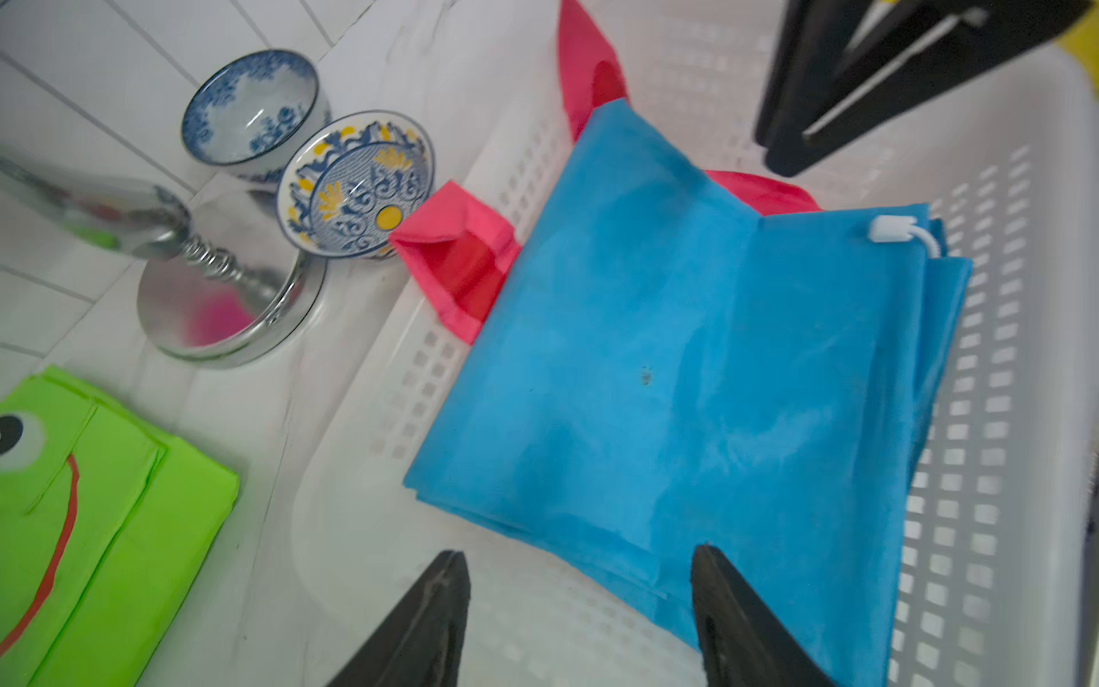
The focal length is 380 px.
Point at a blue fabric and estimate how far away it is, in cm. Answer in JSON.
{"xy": [692, 392], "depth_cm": 21.0}
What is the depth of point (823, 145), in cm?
14.5
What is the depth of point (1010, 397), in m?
0.155
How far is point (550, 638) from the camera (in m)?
0.216
